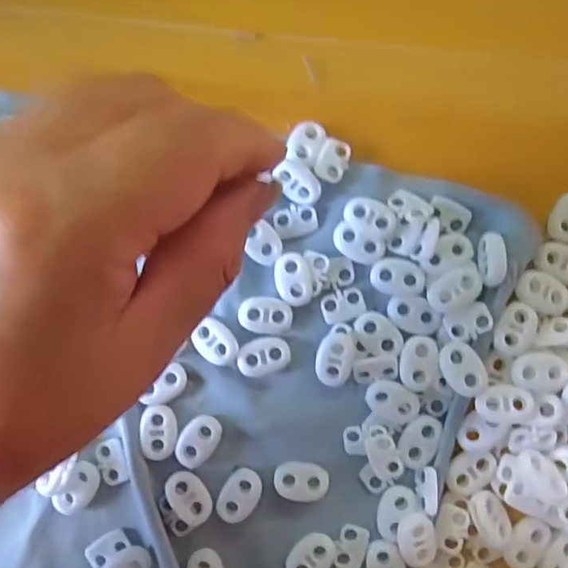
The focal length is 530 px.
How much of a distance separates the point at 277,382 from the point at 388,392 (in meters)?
0.046

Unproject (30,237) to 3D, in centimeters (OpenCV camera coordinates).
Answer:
(-4.5, -0.8, 9.5)

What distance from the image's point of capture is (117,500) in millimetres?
226

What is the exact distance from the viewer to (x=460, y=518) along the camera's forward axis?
0.707ft

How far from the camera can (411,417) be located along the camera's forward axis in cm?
21.8

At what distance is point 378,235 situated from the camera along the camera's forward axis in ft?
0.727

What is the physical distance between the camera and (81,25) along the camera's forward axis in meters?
0.320

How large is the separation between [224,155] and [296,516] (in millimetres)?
162

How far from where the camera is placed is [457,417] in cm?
21.6

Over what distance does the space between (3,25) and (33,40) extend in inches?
0.73

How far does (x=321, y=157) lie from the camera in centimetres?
22.3

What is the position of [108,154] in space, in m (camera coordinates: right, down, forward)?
(-0.035, -0.026, 0.105)

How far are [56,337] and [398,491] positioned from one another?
16.3 centimetres

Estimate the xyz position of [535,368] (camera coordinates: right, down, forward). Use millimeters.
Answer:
(100, 33, 211)

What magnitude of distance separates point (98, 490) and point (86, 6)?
27.3cm

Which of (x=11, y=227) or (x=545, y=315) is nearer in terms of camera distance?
(x=11, y=227)

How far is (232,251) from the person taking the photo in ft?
0.449

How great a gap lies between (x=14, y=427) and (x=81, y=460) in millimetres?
125

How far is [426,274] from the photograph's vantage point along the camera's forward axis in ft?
0.726

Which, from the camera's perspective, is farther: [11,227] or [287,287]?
[287,287]

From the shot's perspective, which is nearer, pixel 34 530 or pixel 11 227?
pixel 11 227
